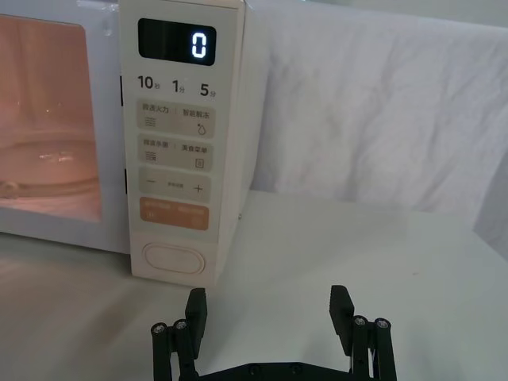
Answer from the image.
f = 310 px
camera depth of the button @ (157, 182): 10 inches
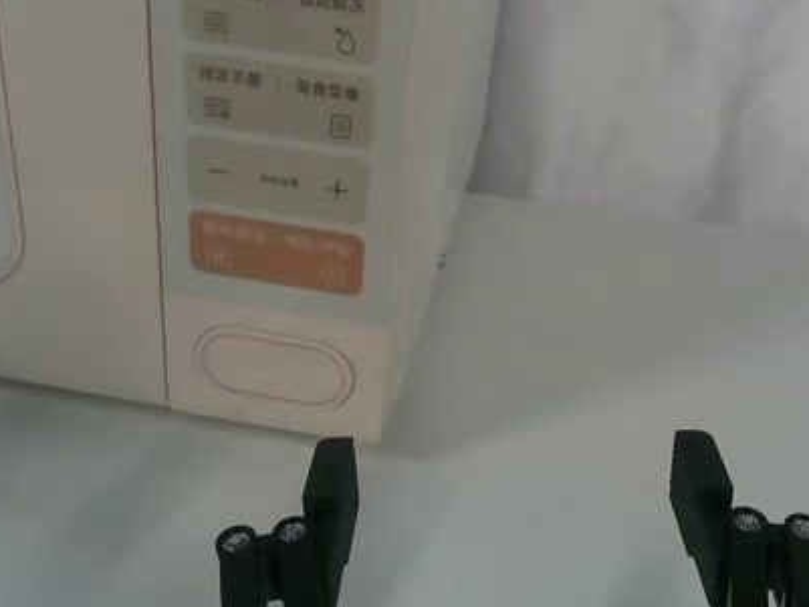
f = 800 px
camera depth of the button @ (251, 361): 11 inches
